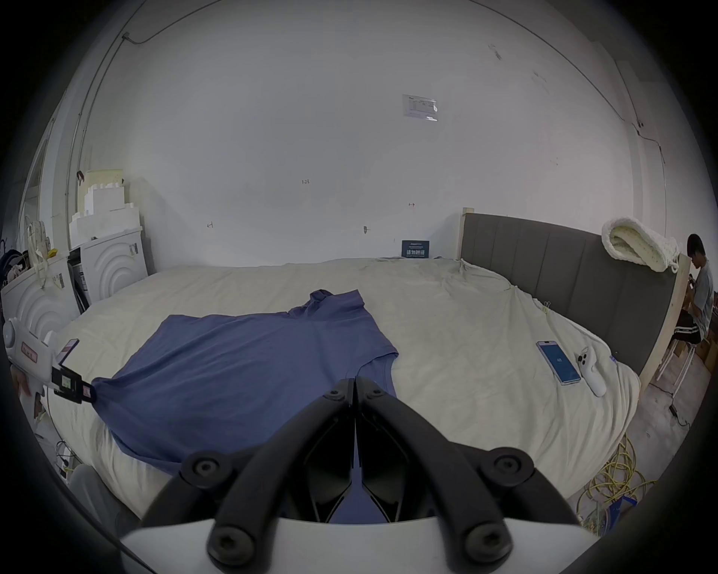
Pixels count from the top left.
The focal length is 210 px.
(1) How far into the scene is the point at (176, 243), counting from the camera, in cm?
Solution: 110.5
(2) How far from the point at (325, 184) is the point at (187, 296), in cm?
Solution: 89.6
(3) What distance separates the point at (465, 394) from the point at (176, 243), in cm?
Solution: 173.6
(4) Let me know the depth of the point at (233, 376). (Unit: cm)
Solution: 34.3
(5) So how far away from us is the point at (282, 235) in this picture, in cm?
Solution: 116.9
